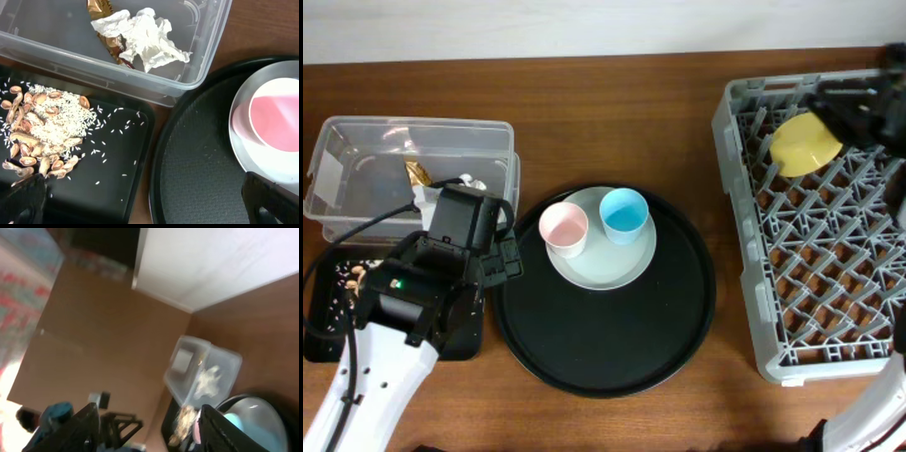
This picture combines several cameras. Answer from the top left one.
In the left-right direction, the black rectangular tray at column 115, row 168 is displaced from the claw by 0.043 meters to the left.
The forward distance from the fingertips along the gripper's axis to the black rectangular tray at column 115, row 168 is 0.152 meters.
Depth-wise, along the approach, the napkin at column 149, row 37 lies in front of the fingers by 0.215 meters.
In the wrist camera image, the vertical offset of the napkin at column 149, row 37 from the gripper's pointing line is 0.043 meters up.
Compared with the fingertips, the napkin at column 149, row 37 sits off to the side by 0.004 meters to the right.
